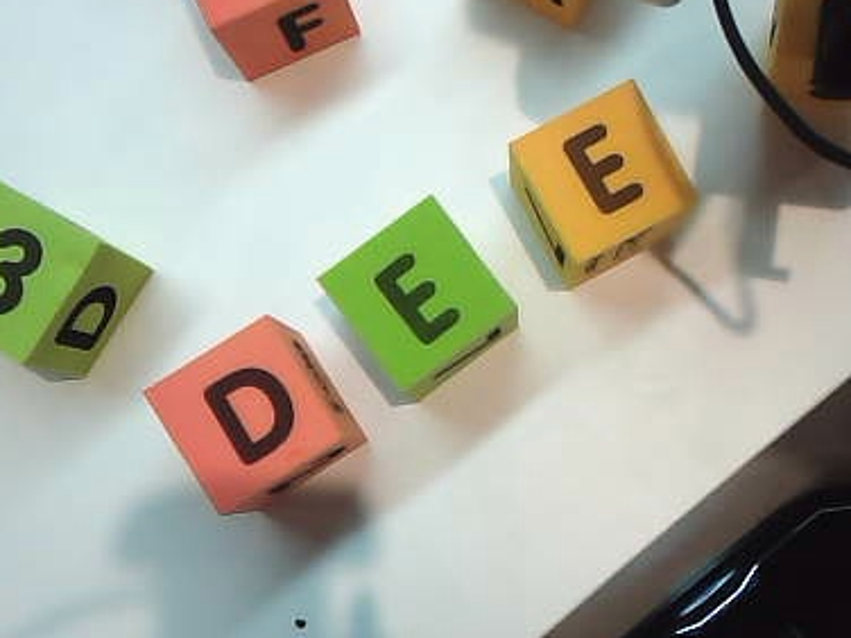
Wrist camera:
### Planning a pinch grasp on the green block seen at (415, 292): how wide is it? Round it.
2in

